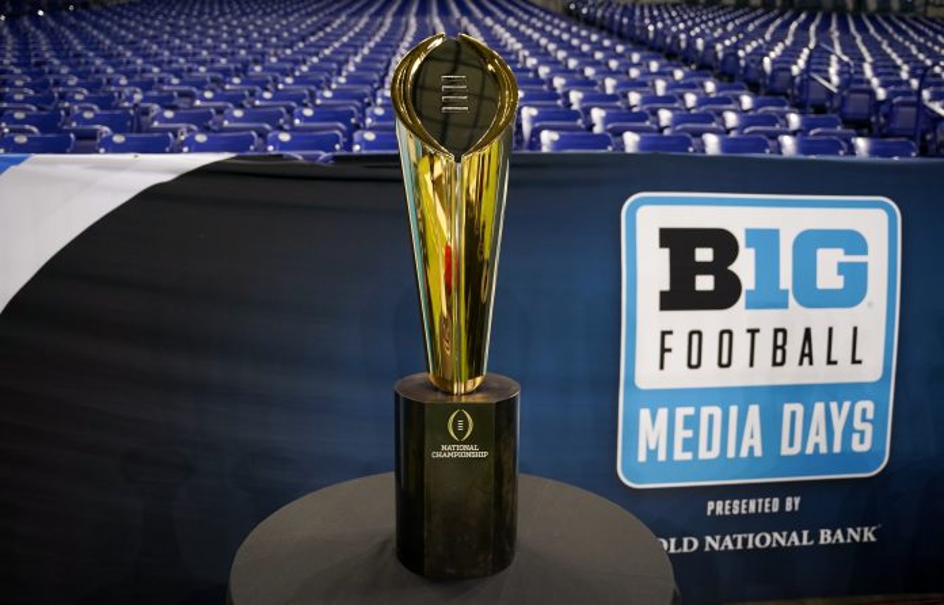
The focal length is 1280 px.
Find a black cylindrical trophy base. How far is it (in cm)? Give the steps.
Location: (457, 478)
Opposite edges: (455, 575), (457, 396)
Size in pixels = sqrt((457 - 455)^2 + (575 - 396)^2) = 179 px
Real size ≈ 27.6 cm
Depth = focal length * real size / size in pixels = 1280 * 27.6 / 179 = 197.4 cm
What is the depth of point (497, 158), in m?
1.903
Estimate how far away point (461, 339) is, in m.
1.966
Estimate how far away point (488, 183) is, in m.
1.913
